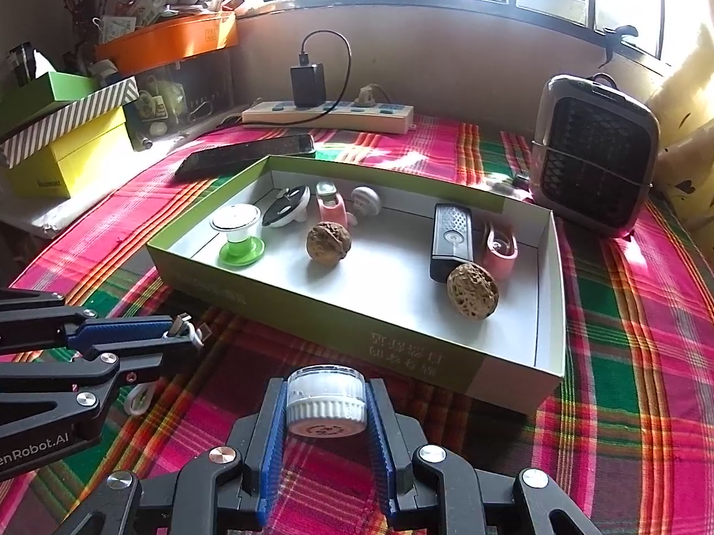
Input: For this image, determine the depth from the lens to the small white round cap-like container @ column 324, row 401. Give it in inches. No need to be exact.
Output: Roughly 4 in from the viewpoint.
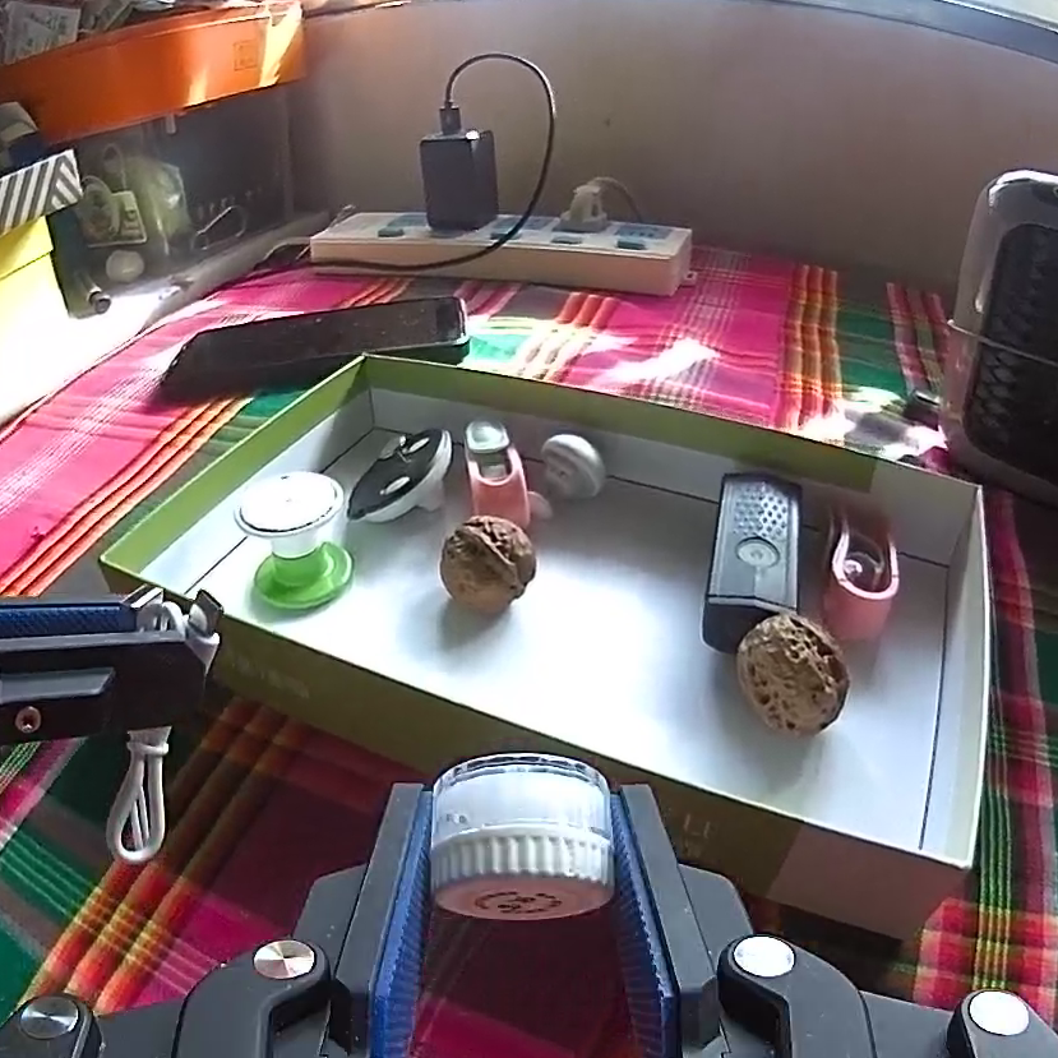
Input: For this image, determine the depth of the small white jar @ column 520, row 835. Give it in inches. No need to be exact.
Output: Roughly 4 in from the viewpoint.
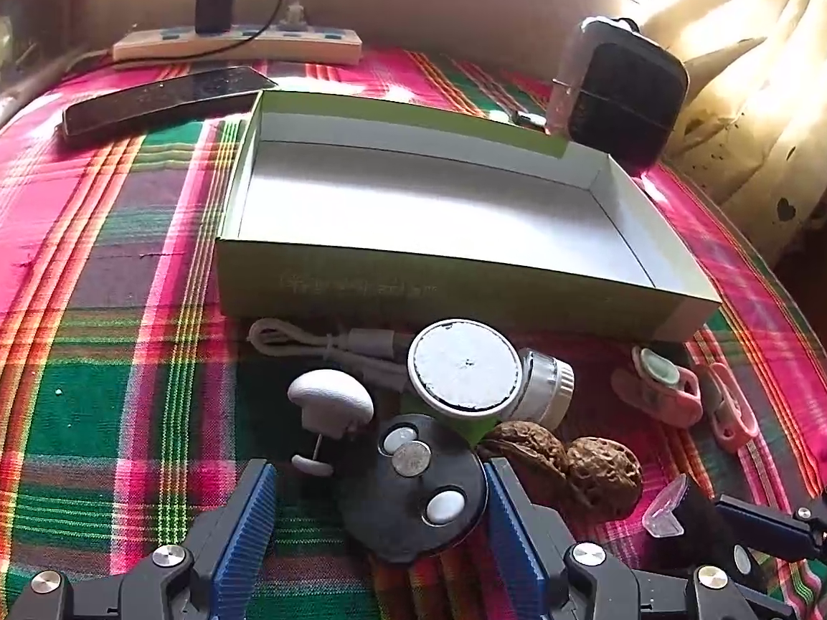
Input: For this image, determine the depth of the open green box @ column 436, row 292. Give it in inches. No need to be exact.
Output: Roughly 6 in from the viewpoint.
